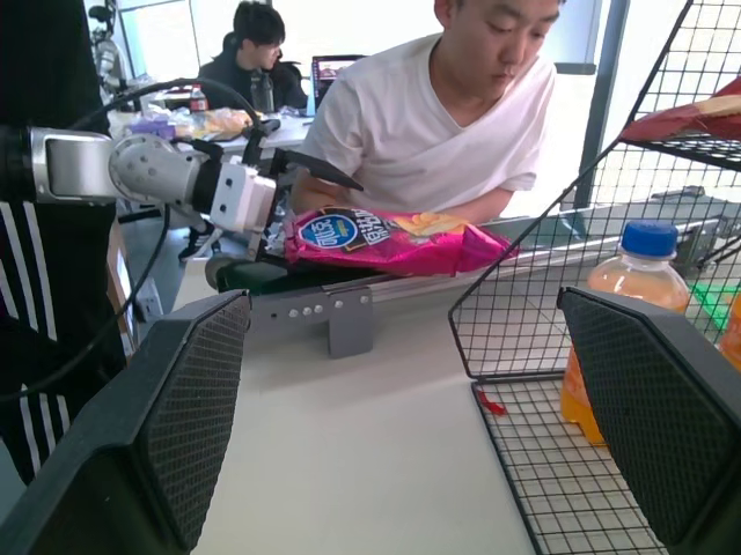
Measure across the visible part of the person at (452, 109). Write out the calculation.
Real size ≈ 43.7 cm
Edges: (318, 105), (546, 113)
Apparent size = sqrt((546 - 318)^2 + (113 - 105)^2) = 228 px
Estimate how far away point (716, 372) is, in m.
0.063
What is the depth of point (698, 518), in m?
0.062
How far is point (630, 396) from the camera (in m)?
0.076
